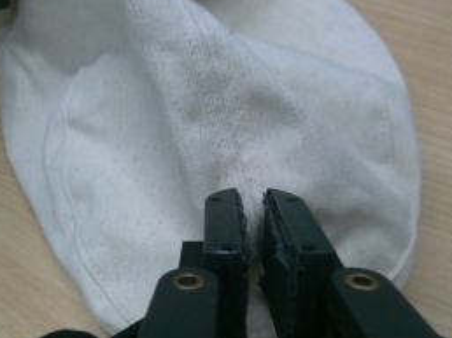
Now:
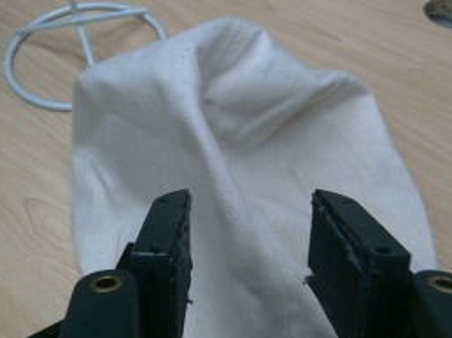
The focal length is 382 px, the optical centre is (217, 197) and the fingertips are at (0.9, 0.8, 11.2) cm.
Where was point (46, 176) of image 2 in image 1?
out of view
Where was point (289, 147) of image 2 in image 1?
[227, 13]
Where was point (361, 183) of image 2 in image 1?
[310, 29]
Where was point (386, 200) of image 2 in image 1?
[340, 40]
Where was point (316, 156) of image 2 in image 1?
[258, 17]
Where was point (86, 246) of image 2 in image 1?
[15, 138]
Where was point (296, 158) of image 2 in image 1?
[237, 22]
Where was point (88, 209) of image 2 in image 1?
[13, 100]
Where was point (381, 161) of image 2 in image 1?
[327, 5]
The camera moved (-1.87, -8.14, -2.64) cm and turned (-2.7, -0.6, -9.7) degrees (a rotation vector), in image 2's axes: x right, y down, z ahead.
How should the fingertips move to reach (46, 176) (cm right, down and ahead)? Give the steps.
In image 1: out of view, so can't triangulate
Depth ≈ 25.9 cm
Right of the camera = (x - centre x) · depth / focal length = (46 - 217) · 25.9 / 382 = -11.6 cm
Down from the camera = (y - centre y) · depth / focal length = (176 - 197) · 25.9 / 382 = -1.4 cm
Offset = (right, down, depth) - fingertips = (-11.6, -1.4, 25.9) - (0.9, 0.8, 11.2) = (-12.5, -2.2, 14.7) cm
Between the fingers? no
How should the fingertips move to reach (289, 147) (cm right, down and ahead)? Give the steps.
In image 1: (227, 13)
Lens distortion: small
Without the rotation = (227, 13) rotated by (2.7, 0.6, 9.7) degrees = (264, -5)
Disparity in y = -5 - 147 = -152 px
Pixels from centre = -5 - 197 = -202 px
Depth = (focal length · move down - pixels from centre · move ahead) / disparity = (382 · (-8.14) - (-202) · (-2.64)) / (-152) = (-3109.48 - 533.28) / (-152) = -3642.76 / (-152) = 24.0 cm
Right of the camera = (x - centre x) · depth / focal length = (289 - 217) · 24.0 / 382 = 4.5 cm
Down from the camera = (y - centre y) · depth / focal length = (147 - 197) · 24.0 / 382 = -3.1 cm
Offset = (right, down, depth) - fingertips = (4.5, -3.1, 24.0) - (0.9, 0.8, 11.2) = (3.6, -3.9, 12.8) cm
Between the fingers? no
